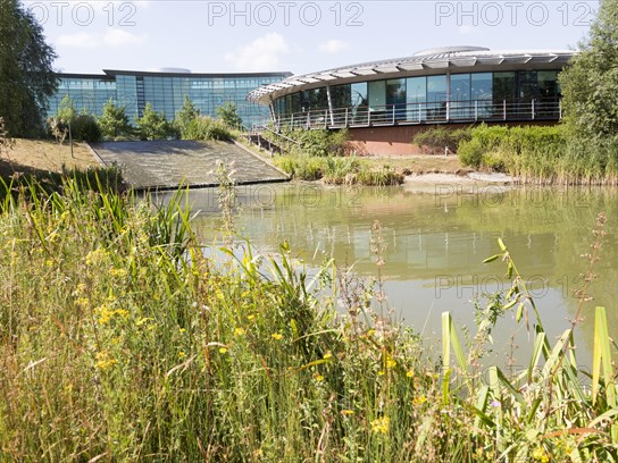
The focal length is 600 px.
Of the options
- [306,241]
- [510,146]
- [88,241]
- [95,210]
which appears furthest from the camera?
[510,146]

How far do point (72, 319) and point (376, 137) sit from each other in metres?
28.3

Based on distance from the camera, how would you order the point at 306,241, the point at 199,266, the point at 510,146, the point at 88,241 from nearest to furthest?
the point at 199,266
the point at 88,241
the point at 306,241
the point at 510,146

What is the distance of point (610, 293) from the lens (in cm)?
611

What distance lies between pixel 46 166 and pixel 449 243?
1832 centimetres

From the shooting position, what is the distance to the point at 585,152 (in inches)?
777

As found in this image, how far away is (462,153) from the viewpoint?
914 inches

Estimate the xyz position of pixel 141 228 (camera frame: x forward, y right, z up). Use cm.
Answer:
(394, -109, 2)

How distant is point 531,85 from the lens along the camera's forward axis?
28838 mm

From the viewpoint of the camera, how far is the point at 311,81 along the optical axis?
3185 cm

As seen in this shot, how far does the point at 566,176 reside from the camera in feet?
63.0

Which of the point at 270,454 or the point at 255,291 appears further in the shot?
the point at 255,291

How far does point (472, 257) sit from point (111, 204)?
513cm

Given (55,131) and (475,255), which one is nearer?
(55,131)

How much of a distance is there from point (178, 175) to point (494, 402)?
22.9m

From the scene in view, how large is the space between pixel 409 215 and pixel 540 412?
11.2m

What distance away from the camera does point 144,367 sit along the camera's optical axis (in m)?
2.32

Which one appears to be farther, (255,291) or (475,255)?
(475,255)

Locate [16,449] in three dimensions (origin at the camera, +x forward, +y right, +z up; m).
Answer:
(1.70, -0.82, -0.61)

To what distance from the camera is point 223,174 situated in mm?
3064

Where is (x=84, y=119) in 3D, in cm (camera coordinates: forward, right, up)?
(2988, -1104, 551)

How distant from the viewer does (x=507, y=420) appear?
2.41m

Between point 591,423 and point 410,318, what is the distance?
3243 mm
